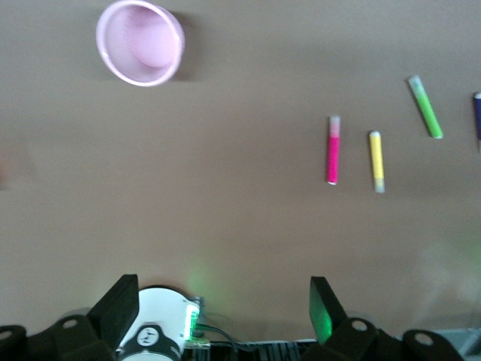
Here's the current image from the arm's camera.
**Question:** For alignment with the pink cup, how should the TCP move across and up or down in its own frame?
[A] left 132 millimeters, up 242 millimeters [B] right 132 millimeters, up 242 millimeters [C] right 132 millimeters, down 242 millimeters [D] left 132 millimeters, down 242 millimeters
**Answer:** [A]

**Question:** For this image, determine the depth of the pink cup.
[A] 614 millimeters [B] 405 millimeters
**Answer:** [B]

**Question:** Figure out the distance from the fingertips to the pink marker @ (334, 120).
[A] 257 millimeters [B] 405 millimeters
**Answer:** [B]

